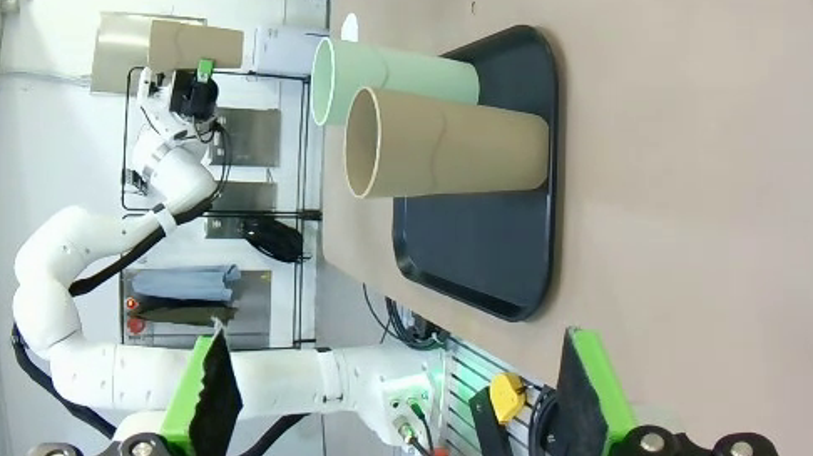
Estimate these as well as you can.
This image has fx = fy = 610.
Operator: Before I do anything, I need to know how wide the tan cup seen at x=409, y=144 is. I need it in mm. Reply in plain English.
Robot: Roughly 69 mm.
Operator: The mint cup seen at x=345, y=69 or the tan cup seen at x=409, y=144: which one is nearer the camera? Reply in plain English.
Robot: Pretty sure it's the tan cup.
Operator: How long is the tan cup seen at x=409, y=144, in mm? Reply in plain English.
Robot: Estimated 168 mm.
